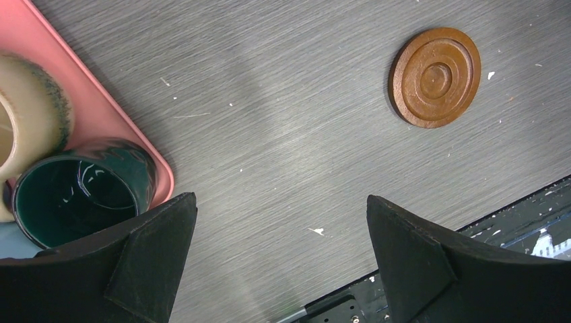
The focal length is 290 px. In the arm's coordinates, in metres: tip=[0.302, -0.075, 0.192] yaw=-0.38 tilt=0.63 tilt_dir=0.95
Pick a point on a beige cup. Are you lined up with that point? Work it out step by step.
Beige cup: pixel (36, 112)
Where the gripper would land if it went straight down: (255, 137)
Gap right in the image ≈ -0.165 m
Gap up in the image ≈ 0.038 m
Image right, in the arm's axes = (cos(yaw), sin(yaw)) = (cos(-0.38), sin(-0.38)) = (0.929, -0.371)
Image up, in the arm's axes = (-sin(yaw), cos(yaw)) = (0.371, 0.929)
Move = gap right × image right + gap up × image up = -0.165 × (0.929, -0.371) + 0.038 × (0.371, 0.929) = (-0.139, 0.097) m
Goal = tip + move = (0.302, -0.075) + (-0.139, 0.097) = (0.163, 0.022) m
Length of the move = √((-0.139)² + 0.097²) = 0.169 m
Lined up (within 0.02 m)? 0.169 ≥ 0.02, so no
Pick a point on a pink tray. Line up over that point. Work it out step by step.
Pink tray: pixel (30, 38)
Where the gripper would land if it went straight down: (255, 137)
Gap right in the image ≈ -0.198 m
Gap up in the image ≈ 0.097 m
Image right, in the arm's axes = (cos(yaw), sin(yaw)) = (cos(-0.38), sin(-0.38)) = (0.929, -0.371)
Image up, in the arm's axes = (-sin(yaw), cos(yaw)) = (0.371, 0.929)
Move = gap right × image right + gap up × image up = -0.198 × (0.929, -0.371) + 0.097 × (0.371, 0.929) = (-0.148, 0.164) m
Goal = tip + move = (0.302, -0.075) + (-0.148, 0.164) = (0.154, 0.089) m
Length of the move = √((-0.148)² + 0.164²) = 0.221 m
Lined up already (within 0.02 m)? 0.221 ≥ 0.02, so no
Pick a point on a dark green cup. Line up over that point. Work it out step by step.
Dark green cup: pixel (88, 188)
Where the gripper would land if it went straight down: (255, 137)
Gap right in the image ≈ -0.172 m
Gap up in the image ≈ -0.044 m
Image right, in the arm's axes = (cos(yaw), sin(yaw)) = (cos(-0.38), sin(-0.38)) = (0.929, -0.371)
Image up, in the arm's axes = (-sin(yaw), cos(yaw)) = (0.371, 0.929)
Move = gap right × image right + gap up × image up = -0.172 × (0.929, -0.371) + (-0.044) × (0.371, 0.929) = (-0.176, 0.023) m
Goal = tip + move = (0.302, -0.075) + (-0.176, 0.023) = (0.126, -0.052) m
Length of the move = √((-0.176)² + 0.023²) = 0.177 m
Lined up already (within 0.02 m)? 0.177 ≥ 0.02, so no
